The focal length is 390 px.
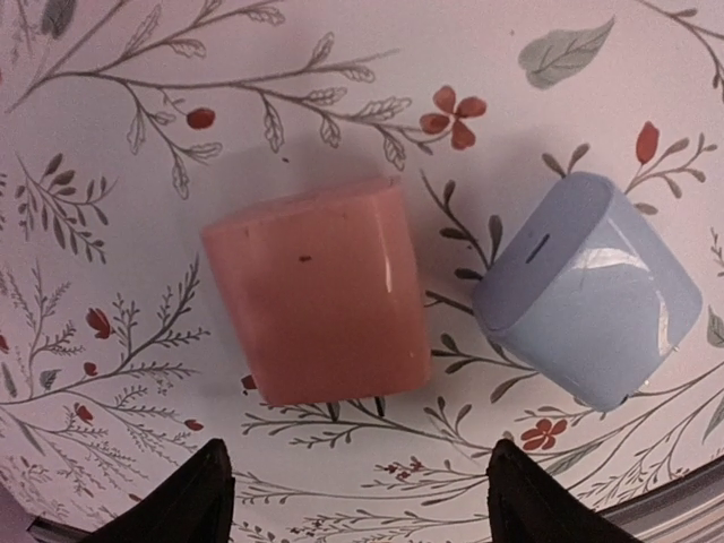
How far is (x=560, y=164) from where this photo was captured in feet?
0.276

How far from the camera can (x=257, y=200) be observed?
0.094m

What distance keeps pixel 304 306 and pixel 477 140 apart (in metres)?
0.054

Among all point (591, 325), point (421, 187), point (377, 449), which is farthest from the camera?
point (377, 449)

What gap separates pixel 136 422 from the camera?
12.8cm

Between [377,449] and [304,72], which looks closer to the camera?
[304,72]

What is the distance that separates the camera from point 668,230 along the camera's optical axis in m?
0.086

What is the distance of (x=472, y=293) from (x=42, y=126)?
0.468 ft

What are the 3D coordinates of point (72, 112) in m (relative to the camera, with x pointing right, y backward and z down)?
(-0.087, -0.089, -0.047)

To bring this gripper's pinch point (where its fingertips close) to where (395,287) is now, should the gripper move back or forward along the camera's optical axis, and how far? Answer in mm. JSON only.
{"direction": "back", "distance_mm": 21}

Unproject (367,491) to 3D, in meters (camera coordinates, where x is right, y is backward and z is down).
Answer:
(0.003, -0.127, 0.084)

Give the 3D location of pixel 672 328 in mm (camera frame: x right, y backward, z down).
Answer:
(72, -67, 14)

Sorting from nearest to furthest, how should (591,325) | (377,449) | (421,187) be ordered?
1. (591,325)
2. (421,187)
3. (377,449)

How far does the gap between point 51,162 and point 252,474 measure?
133 millimetres

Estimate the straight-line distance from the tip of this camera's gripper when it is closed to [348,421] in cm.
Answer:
2.3

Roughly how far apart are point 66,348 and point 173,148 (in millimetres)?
97

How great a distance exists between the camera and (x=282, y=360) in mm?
77

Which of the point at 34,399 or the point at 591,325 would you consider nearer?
the point at 591,325

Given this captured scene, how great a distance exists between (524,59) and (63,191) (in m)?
0.138

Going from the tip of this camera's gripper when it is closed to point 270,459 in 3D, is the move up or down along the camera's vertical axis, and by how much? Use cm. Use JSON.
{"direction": "down", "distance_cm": 1.8}

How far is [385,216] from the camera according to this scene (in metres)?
0.067

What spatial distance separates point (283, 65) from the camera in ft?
0.270

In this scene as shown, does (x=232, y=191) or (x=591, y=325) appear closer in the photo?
(x=591, y=325)

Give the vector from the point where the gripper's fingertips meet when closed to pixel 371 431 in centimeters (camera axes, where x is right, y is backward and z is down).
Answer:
(0.4, -2.3, 0.1)

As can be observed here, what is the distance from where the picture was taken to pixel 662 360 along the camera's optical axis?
0.070 metres

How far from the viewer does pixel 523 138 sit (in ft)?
0.273

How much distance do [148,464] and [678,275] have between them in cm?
19.7
